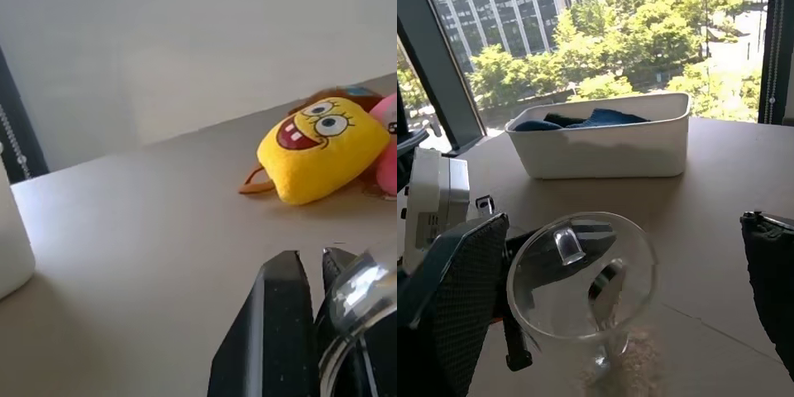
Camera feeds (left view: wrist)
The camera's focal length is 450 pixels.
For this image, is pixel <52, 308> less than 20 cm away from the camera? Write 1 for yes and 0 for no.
0

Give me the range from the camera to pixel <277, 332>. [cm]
6.4 cm

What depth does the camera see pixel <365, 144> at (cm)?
30.7 cm

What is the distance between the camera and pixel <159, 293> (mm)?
275 mm

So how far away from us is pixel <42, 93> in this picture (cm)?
61.5 cm

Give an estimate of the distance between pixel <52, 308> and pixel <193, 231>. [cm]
10.4 cm

